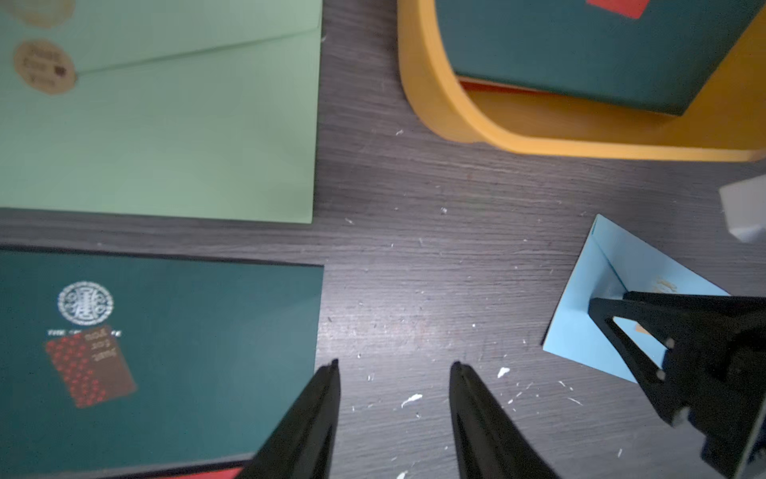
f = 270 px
aim check on the dark green paper envelope at pixel (214, 323), tolerance 2 inches nope
In gripper-forward terms, how far away is the dark green paper envelope at pixel (214, 323) from the tips? Measure in inches. 1.8 inches in the pointing direction.
